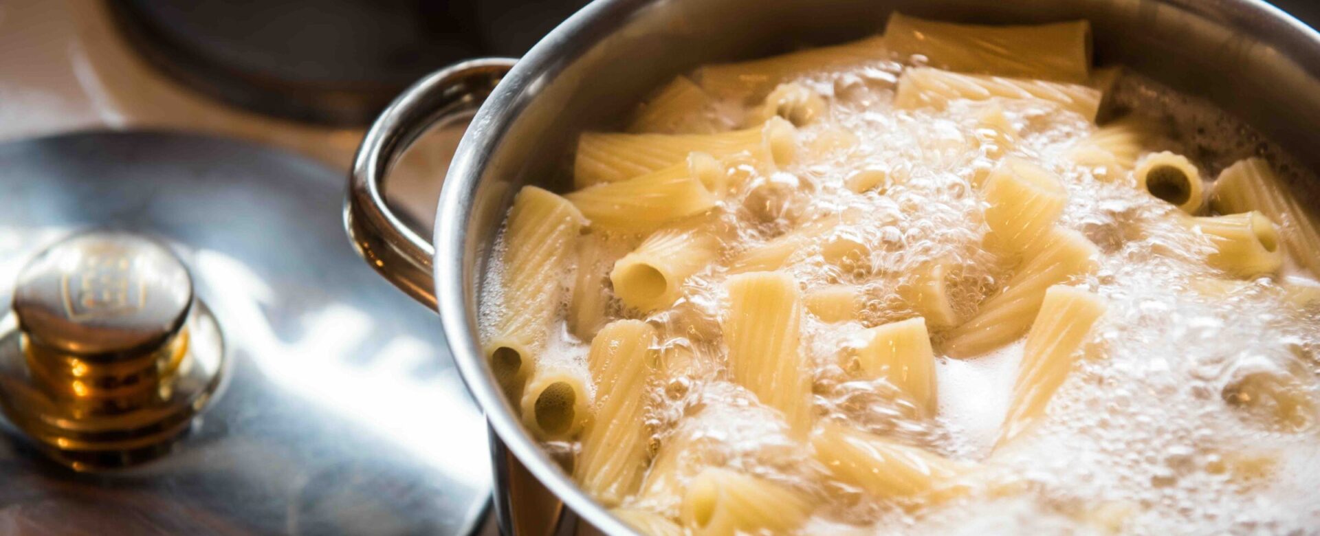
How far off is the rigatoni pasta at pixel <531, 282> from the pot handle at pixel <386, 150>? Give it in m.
0.041 meters
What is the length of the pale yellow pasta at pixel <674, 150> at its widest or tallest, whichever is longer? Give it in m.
0.050 meters
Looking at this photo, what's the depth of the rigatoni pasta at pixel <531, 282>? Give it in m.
0.362 meters
